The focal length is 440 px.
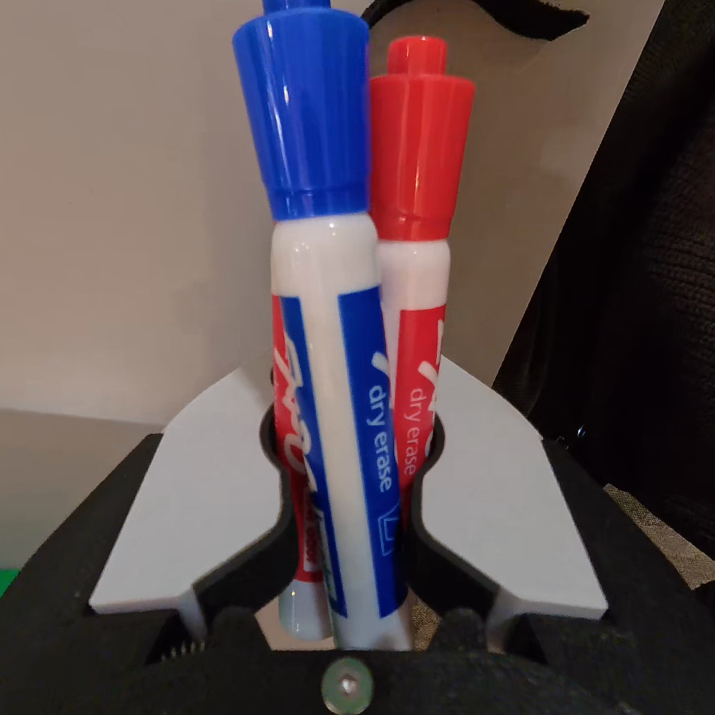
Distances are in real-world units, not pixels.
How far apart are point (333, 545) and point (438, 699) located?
3.6 cm

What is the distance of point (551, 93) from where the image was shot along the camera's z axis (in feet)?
0.609

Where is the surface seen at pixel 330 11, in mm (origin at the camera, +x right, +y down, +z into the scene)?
(-3, -41, 56)

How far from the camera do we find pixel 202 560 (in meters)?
0.066

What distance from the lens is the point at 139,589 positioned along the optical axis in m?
0.061

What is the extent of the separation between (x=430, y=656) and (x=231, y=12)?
18.9 cm

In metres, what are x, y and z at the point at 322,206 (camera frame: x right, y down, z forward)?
(-0.005, -0.021, 0.063)

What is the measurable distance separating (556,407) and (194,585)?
30.1 cm

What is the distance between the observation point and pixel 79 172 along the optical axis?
0.518 feet

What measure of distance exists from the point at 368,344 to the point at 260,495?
3.4 cm

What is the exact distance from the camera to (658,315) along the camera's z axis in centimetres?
23.0

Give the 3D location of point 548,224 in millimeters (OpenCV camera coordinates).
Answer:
(86, -58, 204)

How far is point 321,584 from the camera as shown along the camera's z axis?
96 mm

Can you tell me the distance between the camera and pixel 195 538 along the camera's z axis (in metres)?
0.069

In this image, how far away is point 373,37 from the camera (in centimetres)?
16.6

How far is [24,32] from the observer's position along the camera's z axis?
14.4 cm

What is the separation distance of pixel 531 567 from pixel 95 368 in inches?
7.00
